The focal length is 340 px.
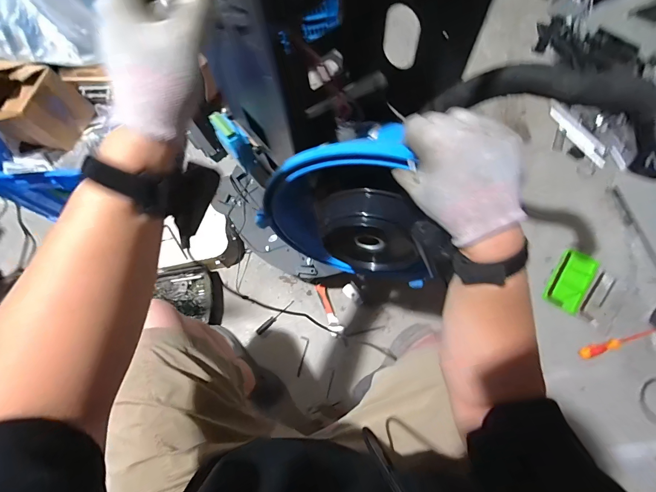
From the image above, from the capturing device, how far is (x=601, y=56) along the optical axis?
113.2 centimetres

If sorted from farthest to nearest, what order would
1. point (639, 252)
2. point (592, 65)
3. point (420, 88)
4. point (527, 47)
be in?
1. point (527, 47)
2. point (592, 65)
3. point (639, 252)
4. point (420, 88)

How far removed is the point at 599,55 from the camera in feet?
3.711

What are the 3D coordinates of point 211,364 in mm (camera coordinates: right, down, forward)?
(-188, 191, 543)

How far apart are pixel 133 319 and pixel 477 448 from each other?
0.364m

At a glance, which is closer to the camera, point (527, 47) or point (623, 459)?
point (623, 459)

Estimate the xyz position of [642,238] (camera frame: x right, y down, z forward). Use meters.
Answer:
(0.961, -0.021, 1.026)

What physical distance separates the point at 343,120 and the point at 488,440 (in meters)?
0.393

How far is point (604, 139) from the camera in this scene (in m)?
1.102

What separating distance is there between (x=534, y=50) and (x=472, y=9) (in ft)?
3.463

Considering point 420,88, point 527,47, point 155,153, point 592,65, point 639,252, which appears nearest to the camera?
point 155,153

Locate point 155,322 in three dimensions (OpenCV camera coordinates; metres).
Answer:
(-0.256, 0.113, 0.498)

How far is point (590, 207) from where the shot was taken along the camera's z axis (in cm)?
108.8

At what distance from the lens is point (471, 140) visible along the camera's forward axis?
0.279 meters

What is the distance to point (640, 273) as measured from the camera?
1014mm

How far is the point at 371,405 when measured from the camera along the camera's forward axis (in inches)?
21.52

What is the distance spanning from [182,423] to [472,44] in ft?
2.382

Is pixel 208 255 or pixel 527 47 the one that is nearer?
pixel 208 255

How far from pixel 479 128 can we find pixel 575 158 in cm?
113.9

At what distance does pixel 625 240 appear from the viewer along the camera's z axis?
1036 mm

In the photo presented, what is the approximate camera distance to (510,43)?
1306mm

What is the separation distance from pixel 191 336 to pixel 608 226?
48.24 inches

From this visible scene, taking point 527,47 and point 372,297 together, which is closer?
point 372,297
